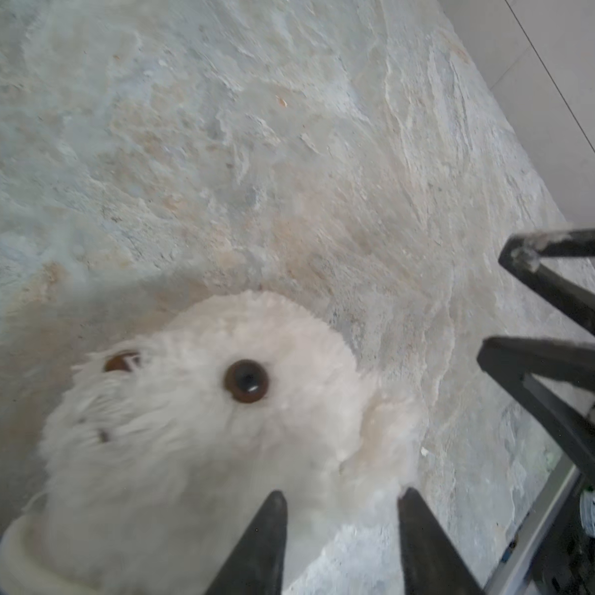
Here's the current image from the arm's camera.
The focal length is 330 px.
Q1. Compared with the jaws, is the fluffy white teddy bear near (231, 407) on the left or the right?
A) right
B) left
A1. B

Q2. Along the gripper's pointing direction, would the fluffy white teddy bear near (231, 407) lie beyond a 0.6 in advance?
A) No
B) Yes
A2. B

